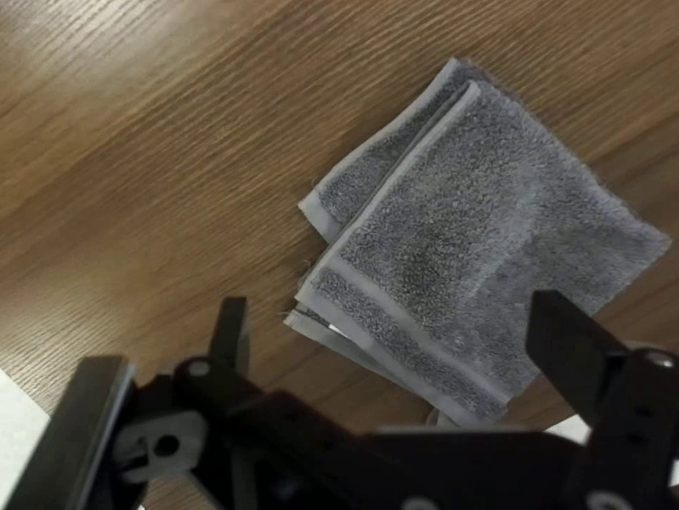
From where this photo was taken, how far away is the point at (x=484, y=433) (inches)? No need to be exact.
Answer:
4 in.
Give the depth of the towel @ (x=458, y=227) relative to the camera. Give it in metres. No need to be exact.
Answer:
0.31 m.
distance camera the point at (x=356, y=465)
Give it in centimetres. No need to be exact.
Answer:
8 cm.
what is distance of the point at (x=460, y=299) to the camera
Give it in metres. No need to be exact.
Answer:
0.32 m.
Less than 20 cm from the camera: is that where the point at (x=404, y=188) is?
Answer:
No.
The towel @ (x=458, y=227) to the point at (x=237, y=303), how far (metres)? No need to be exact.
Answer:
0.19 m.
